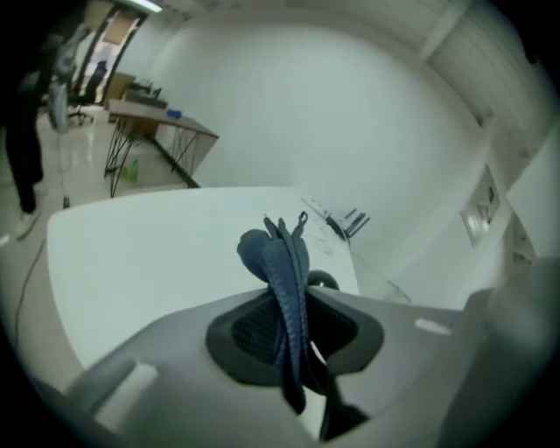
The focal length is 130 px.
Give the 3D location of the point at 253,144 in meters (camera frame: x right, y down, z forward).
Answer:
(-0.286, -0.697, 1.056)

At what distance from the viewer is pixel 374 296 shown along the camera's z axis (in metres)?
0.925

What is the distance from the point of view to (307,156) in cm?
96.7

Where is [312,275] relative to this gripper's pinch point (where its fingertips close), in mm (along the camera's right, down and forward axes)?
(27, 13, 48)

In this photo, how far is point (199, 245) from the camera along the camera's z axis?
0.652ft

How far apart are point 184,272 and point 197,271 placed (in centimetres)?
1.9

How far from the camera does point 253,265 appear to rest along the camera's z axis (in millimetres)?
104

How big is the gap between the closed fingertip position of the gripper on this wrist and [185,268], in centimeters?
15.6

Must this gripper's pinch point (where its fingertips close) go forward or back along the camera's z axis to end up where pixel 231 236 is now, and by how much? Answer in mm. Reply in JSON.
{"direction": "forward", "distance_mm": 153}

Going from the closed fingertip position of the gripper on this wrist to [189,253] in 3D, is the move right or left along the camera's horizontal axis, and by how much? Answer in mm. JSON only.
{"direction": "left", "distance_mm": 157}

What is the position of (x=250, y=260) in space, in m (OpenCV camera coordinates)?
(-0.029, 0.031, 0.104)

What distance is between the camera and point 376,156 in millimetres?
809

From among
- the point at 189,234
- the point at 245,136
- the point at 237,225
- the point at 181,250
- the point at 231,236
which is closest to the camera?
the point at 181,250

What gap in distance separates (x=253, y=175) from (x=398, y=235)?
4.429 ft

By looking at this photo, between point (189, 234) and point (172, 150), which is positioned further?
point (172, 150)

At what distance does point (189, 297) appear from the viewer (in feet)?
0.429

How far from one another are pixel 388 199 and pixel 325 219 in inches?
20.99

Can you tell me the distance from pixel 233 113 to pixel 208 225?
1367mm

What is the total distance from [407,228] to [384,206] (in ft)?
0.929

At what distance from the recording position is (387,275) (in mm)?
885

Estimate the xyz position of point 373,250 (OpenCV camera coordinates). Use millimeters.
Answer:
(738, 234, 983)

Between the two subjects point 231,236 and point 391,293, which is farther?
point 391,293

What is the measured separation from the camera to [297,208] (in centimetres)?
70.2

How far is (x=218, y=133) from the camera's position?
1.109 metres

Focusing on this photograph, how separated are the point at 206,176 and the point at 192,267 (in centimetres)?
143.9

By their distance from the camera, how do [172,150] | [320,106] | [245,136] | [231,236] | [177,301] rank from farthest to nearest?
1. [172,150]
2. [245,136]
3. [320,106]
4. [231,236]
5. [177,301]

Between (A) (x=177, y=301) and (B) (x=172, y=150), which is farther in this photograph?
(B) (x=172, y=150)
